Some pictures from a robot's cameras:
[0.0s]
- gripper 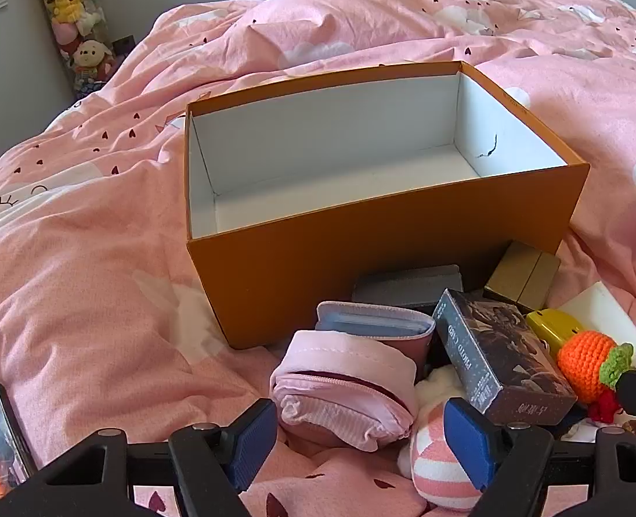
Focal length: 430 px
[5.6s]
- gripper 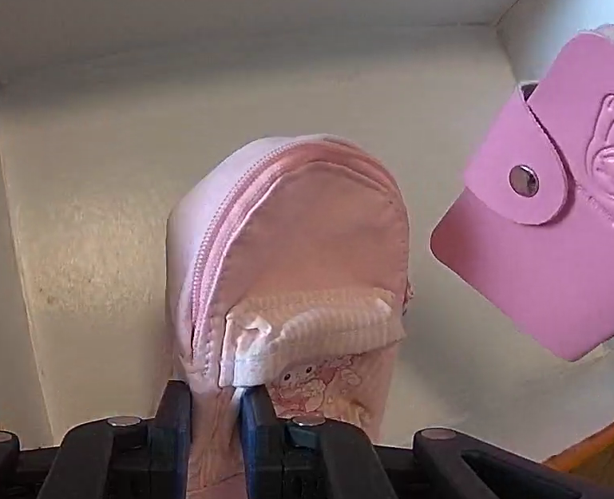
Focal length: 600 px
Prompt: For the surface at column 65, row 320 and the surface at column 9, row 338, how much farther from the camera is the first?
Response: 2.0 in

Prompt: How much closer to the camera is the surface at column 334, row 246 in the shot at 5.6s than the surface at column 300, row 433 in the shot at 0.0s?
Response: 3.8 in

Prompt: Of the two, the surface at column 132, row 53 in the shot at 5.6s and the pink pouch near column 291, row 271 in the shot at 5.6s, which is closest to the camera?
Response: The pink pouch near column 291, row 271 in the shot at 5.6s

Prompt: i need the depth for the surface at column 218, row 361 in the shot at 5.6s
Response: 5.3 in

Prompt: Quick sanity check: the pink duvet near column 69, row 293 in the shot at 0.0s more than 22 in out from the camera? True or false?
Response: False

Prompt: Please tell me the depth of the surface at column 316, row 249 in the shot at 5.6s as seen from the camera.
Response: 5.7 in

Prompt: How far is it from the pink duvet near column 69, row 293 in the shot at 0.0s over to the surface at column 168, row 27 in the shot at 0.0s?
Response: 38.2 in

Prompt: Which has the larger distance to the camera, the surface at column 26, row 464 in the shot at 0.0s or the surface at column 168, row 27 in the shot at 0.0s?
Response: The surface at column 168, row 27 in the shot at 0.0s

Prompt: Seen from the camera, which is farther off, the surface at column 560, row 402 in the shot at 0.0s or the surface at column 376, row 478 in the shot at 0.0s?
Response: The surface at column 376, row 478 in the shot at 0.0s

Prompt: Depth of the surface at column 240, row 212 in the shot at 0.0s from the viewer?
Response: 17.7 in

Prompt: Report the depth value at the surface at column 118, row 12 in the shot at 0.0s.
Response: 69.5 in

